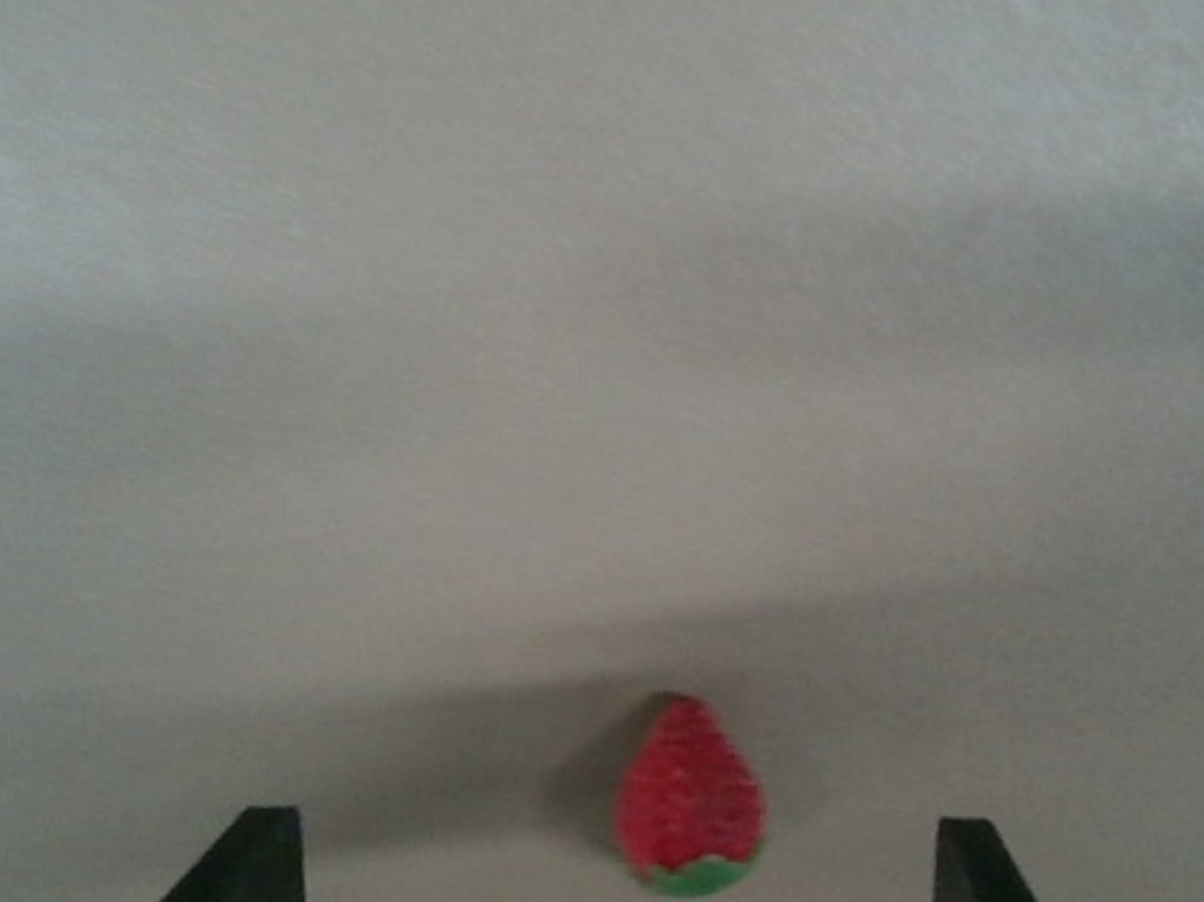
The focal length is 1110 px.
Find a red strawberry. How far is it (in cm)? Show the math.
Location: (690, 800)
Opposite edges: (649, 735), (724, 885)
Apparent size = √((724 - 649)² + (885 - 735)²) = 168 px
True size ≈ 3.1 cm
Depth = focal length · true size / apparent size = 1110 · 3.1 / 168 = 20.5 cm
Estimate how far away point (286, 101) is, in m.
0.195
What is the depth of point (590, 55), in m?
0.199
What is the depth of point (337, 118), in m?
0.197
